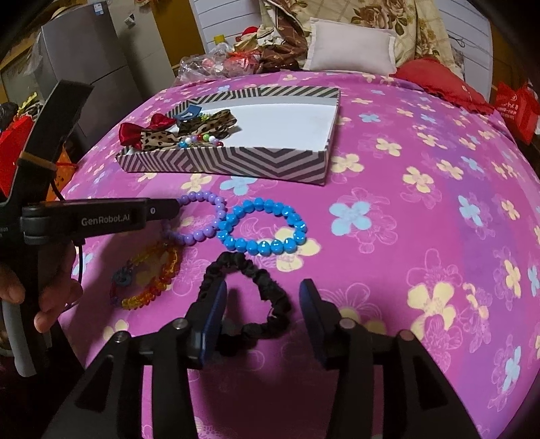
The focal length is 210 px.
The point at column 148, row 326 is 0 cm above the bed.
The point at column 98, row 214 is 8 cm above the bed.
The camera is 13 cm above the bed.
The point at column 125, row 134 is 7 cm above the bed.
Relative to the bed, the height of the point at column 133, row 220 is 6 cm.
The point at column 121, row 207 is 7 cm above the bed.
